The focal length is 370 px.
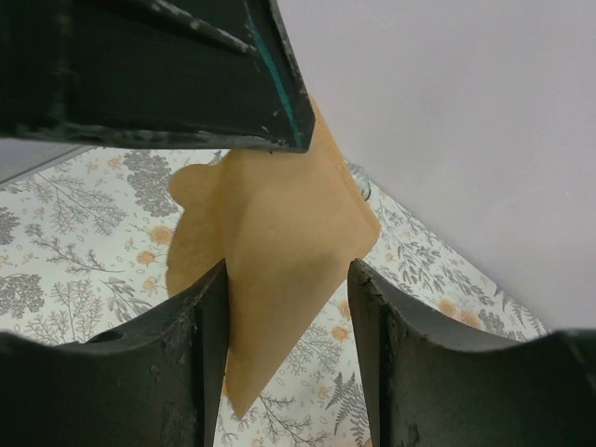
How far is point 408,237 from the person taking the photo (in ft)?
2.077

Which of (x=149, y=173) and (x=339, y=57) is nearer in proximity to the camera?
(x=149, y=173)

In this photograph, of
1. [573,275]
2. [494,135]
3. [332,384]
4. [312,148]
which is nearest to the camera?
[312,148]

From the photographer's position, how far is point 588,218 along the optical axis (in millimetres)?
499

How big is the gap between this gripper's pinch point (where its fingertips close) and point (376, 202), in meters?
0.531

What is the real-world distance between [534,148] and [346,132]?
11.59 inches

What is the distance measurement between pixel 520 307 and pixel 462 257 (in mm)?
126

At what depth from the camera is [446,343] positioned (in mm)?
65

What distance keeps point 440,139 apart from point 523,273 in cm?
26.6

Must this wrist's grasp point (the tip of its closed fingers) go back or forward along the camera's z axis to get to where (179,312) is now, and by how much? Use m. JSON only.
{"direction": "back", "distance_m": 0.058}

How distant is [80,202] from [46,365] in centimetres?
51.5

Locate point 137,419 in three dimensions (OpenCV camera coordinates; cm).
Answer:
(-2.6, 3.2, 6.0)

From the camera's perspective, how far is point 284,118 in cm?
10.3

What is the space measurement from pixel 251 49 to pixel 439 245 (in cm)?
62.3

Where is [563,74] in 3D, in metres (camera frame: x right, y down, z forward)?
(0.319, -0.180, 0.431)

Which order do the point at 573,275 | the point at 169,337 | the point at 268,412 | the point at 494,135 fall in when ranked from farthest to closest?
the point at 573,275 → the point at 494,135 → the point at 268,412 → the point at 169,337

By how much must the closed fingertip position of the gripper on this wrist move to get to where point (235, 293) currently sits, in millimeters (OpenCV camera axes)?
(-20, 8, -15)

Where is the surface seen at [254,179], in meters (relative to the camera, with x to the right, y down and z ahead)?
(-0.014, -0.016, 0.126)

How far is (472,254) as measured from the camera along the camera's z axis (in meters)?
0.640

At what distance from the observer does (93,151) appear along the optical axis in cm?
53.1

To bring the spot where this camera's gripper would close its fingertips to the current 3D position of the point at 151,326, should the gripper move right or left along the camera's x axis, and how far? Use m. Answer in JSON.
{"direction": "left", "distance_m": 0.031}

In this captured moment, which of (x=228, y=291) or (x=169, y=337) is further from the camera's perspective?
(x=228, y=291)

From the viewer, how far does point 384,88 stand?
22.63 inches

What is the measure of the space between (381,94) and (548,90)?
8.93 inches

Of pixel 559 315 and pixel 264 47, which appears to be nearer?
pixel 264 47

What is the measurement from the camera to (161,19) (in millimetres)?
64

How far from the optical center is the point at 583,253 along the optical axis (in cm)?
52.9
